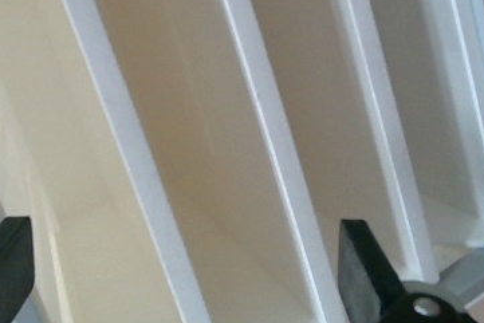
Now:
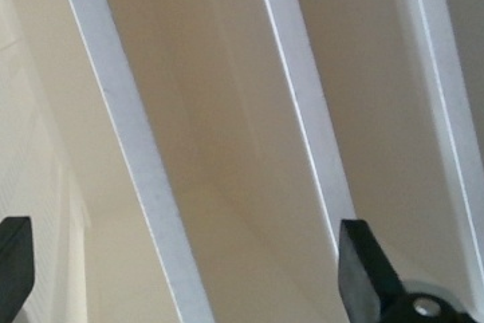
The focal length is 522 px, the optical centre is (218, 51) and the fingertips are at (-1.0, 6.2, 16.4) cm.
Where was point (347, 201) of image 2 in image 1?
[303, 187]
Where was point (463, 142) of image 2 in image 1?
[391, 129]
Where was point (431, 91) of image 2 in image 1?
[364, 89]
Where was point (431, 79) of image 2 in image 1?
[363, 79]
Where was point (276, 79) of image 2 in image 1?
[237, 83]
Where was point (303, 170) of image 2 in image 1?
[265, 163]
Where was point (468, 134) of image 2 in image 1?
[395, 122]
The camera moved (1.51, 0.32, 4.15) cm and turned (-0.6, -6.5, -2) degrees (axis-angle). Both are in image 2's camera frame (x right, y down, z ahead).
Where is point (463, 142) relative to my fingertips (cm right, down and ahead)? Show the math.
Same point in image 1: (391, 129)
Lens distortion: small
Corrected for the turn = (391, 129) rotated by (0.6, 6.5, 2) degrees = (456, 134)
Parallax in y = 134 - 142 = -8 px, too small to triangulate
Depth ~ 22.6 cm
Right of the camera = (x - centre x) * depth / focal length = (463 - 218) * 22.6 / 522 = 10.6 cm
Down from the camera = (y - centre y) * depth / focal length = (142 - 51) * 22.6 / 522 = 3.9 cm
From the fingertips = (right, down, depth) - fingertips = (10.6, 3.9, 22.6) - (-1.0, 6.2, 16.4) = (11.6, -2.3, 6.2) cm
Between the fingers? no
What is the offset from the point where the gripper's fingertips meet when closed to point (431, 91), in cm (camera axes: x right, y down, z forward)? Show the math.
Same point in image 1: (364, 89)
Lens distortion: small
Corrected for the turn = (364, 89) rotated by (0.6, 6.5, 2) degrees = (429, 91)
Parallax in x = 429 - 431 = -2 px, too small to triangulate
Depth ~ 23.0 cm
Right of the camera = (x - centre x) * depth / focal length = (431 - 218) * 23.0 / 522 = 9.4 cm
Down from the camera = (y - centre y) * depth / focal length = (91 - 51) * 23.0 / 522 = 1.8 cm
From the fingertips = (right, down, depth) - fingertips = (9.4, 1.8, 23.0) - (-1.0, 6.2, 16.4) = (10.4, -4.4, 6.6) cm
Between the fingers? no
